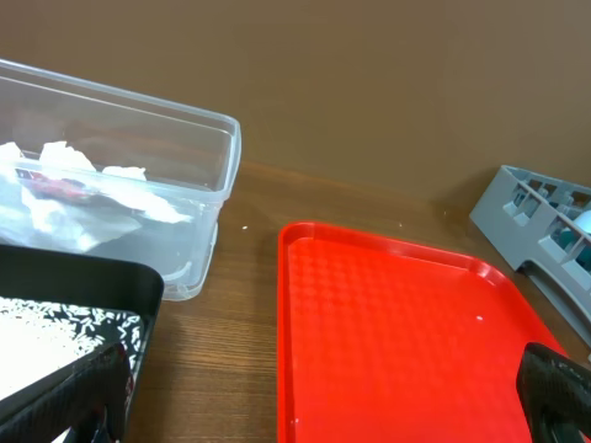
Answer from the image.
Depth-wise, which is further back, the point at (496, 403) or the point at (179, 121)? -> I think the point at (179, 121).
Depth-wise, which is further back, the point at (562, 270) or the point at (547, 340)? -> I think the point at (562, 270).
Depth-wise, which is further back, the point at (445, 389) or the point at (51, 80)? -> I think the point at (51, 80).
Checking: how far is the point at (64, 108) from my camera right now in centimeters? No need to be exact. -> 42 cm from the camera.
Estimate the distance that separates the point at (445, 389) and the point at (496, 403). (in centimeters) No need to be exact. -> Just about 5 cm.
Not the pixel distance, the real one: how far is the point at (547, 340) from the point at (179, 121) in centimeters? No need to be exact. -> roughly 45 cm
